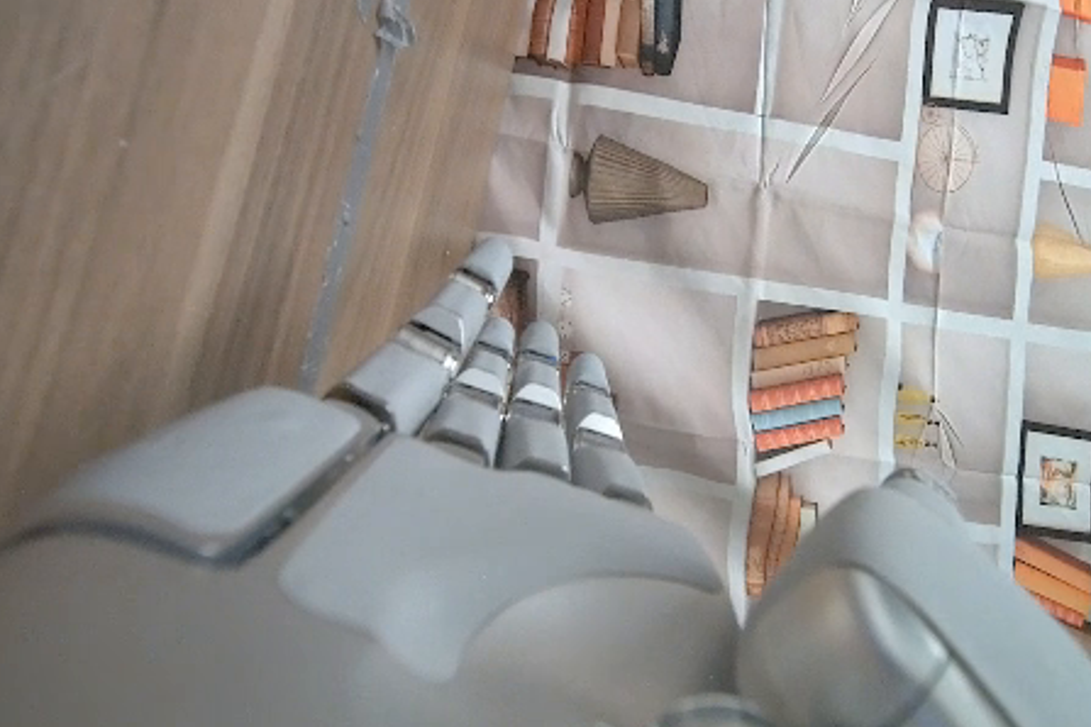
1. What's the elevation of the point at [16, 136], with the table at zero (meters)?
0.000 meters.
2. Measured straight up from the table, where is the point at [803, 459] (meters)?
0.358 meters.
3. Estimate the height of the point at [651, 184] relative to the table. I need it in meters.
0.154 meters.
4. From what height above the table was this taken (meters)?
0.111 meters.
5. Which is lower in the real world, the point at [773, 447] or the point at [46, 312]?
The point at [46, 312].
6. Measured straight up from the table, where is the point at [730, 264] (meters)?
0.248 meters.
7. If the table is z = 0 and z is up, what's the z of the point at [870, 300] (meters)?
0.399 meters.
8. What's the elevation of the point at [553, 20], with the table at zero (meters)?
0.028 meters.
